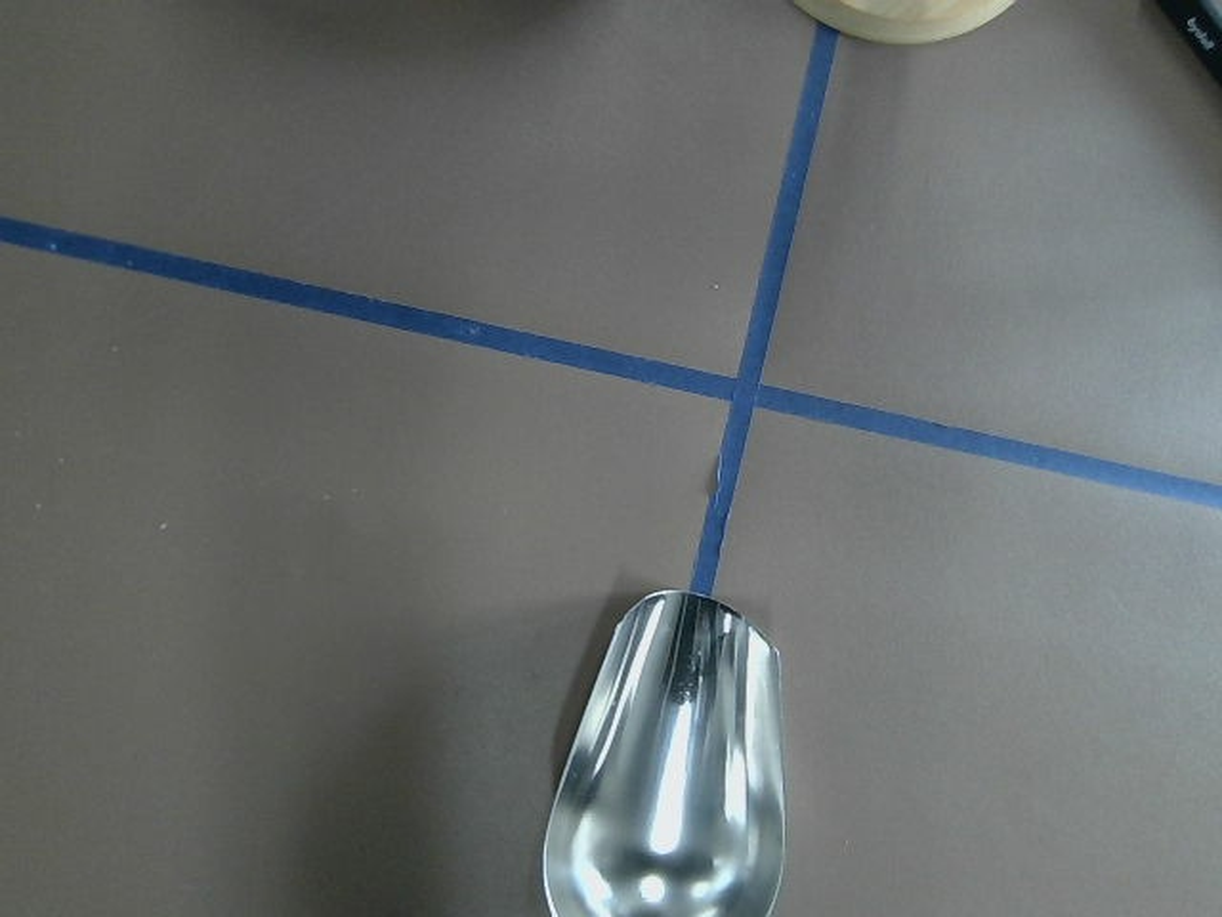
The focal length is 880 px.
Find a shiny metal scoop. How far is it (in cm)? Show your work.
Location: (669, 812)
Edge pixels: (571, 753), (781, 753)
Apparent span = 781 - 571 = 210 px
Actual span: about 8.9 cm
Distance from the camera = focal length * actual span / apparent span = 880 * 8.9 / 210 = 37.3 cm
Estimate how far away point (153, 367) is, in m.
0.356
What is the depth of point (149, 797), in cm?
36.4
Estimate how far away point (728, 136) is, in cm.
37.0
